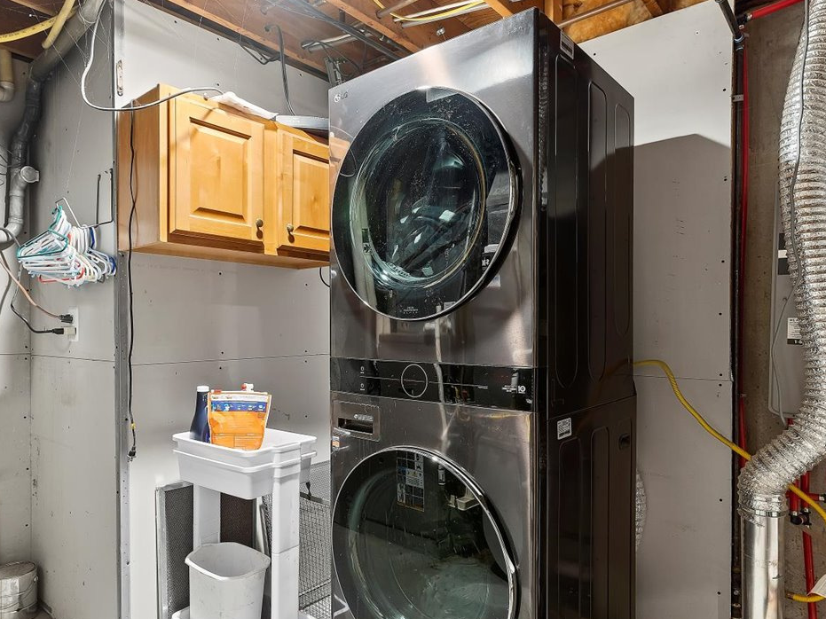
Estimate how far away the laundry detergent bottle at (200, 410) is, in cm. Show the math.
Edge pixels: (200, 385), (199, 440)
Actual span ≈ 22.3 cm
Span in the image = sqrt((200 - 199)^2 + (440 - 385)^2) = 55 px
Focal length ≈ 570 px
Depth = focal length * actual span / span in the image = 570 * 22.3 / 55 = 231.1 cm
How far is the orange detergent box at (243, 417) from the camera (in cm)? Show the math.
Edge pixels: (243, 384), (243, 450)
Actual span ≈ 25.2 cm
Span in the image = 450 - 384 = 66 px
Depth = focal length * actual span / span in the image = 570 * 25.2 / 66 = 217.6 cm
